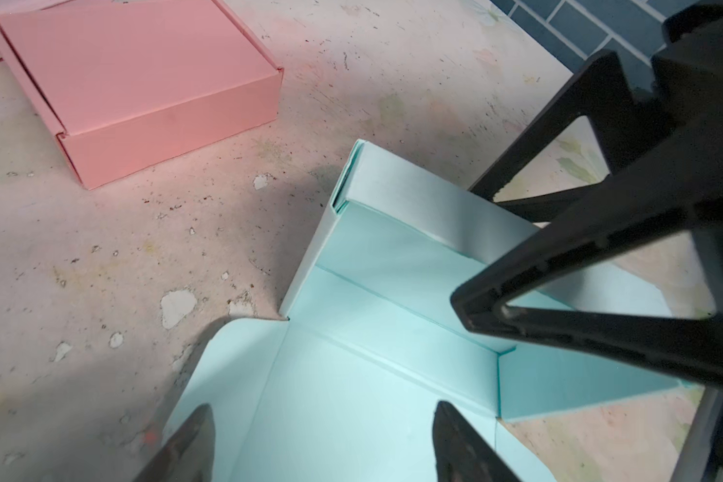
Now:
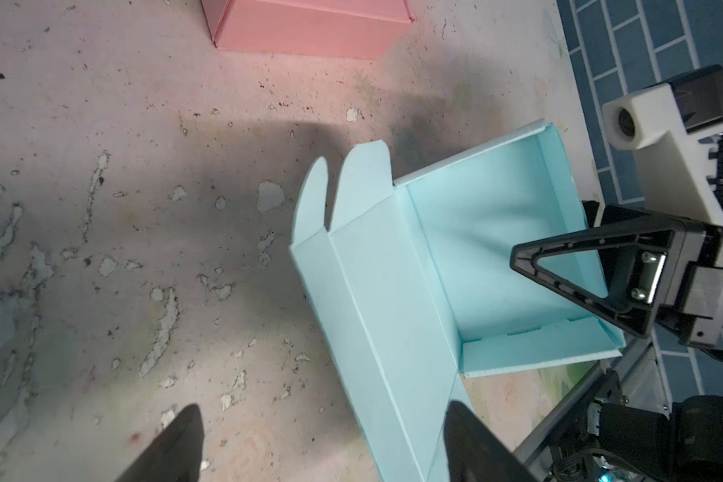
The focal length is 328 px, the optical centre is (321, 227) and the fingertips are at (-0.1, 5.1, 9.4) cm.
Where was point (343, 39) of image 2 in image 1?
[218, 119]
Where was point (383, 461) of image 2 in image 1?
out of view
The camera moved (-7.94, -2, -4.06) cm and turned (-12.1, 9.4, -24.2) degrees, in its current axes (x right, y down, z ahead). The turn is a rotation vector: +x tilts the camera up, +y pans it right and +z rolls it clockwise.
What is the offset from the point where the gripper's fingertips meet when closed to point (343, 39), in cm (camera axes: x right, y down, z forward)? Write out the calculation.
In image 1: (218, 119)
Lens distortion: small
With the camera's turn undone = (218, 119) rotated by (12.1, -9.4, 24.2) degrees = (221, -26)
Shift in x = 221 − 343 = -122 px
Pixels from centre = 221 − 321 = -100 px
Depth = (focal length × move right − pixels from centre × move ahead) / shift = (328 × (-7.94) − (-100) × (-4.06)) / (-122) = (-2604.32 − 406) / (-122) = -3010.32 / (-122) = 24.7 cm
Right of the camera ≈ 1.7 cm
Down from the camera ≈ -13.3 cm
Offset = (right, down, depth) − fingertips = (1.7, -13.3, 24.7) − (-0.1, 5.1, 9.4) = (1.8, -18.4, 15.3) cm
Between the fingers? no
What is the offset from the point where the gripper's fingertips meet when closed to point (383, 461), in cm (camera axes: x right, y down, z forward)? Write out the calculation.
In image 1: out of view, so can't triangulate
Depth ≈ 14.3 cm
Right of the camera ≈ 2.7 cm
Down from the camera ≈ 9.5 cm
Offset = (right, down, depth) − fingertips = (2.7, 9.5, 14.3) − (-0.1, 5.1, 9.4) = (2.8, 4.4, 4.9) cm
Between the fingers? no
